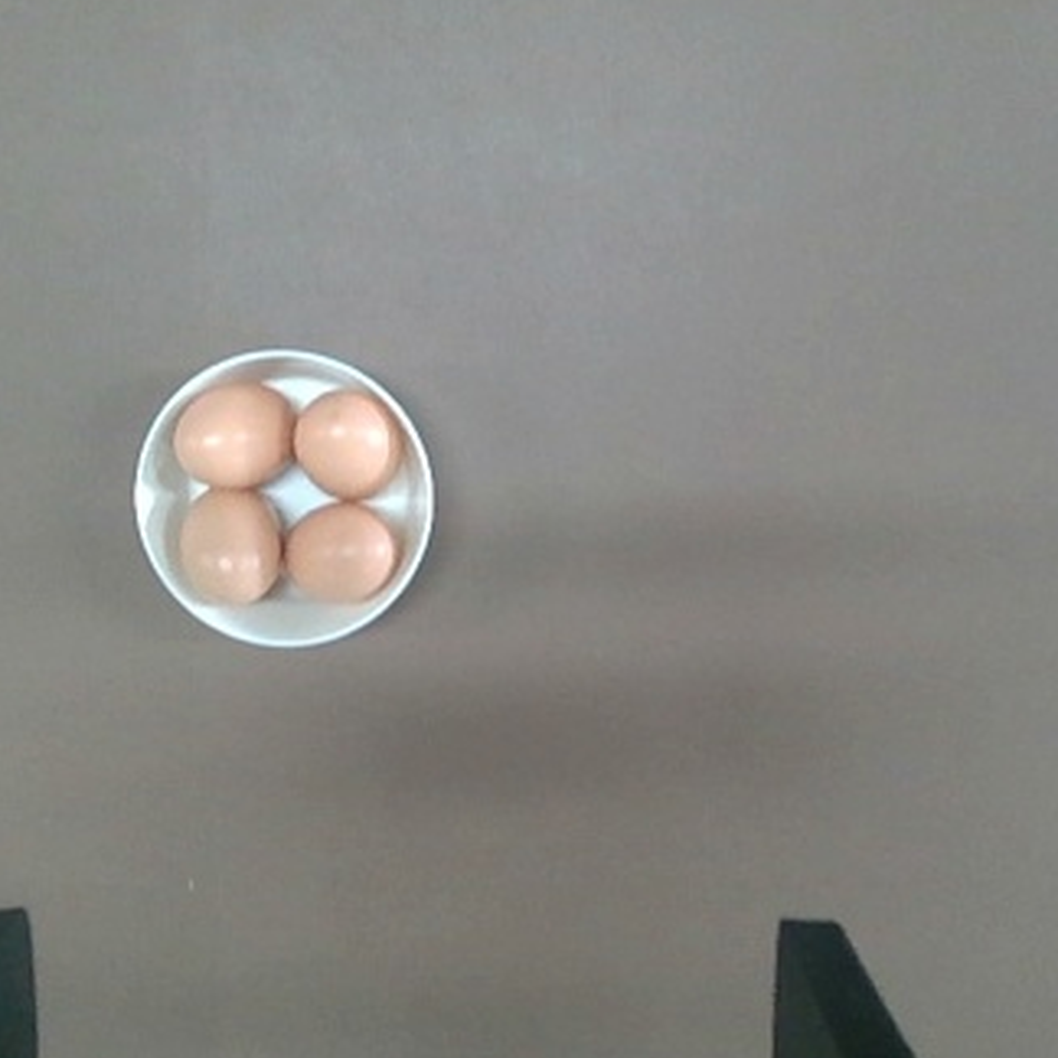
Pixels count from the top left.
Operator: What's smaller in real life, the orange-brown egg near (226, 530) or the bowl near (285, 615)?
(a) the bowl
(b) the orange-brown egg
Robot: (b)
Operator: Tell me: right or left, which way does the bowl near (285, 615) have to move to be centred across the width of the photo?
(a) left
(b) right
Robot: (b)
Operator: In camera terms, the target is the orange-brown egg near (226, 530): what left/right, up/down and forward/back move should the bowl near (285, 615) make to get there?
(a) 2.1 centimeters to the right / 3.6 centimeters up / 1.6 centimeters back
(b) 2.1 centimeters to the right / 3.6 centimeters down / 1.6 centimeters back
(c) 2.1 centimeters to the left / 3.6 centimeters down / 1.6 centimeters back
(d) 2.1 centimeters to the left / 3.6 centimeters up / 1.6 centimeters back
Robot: (d)
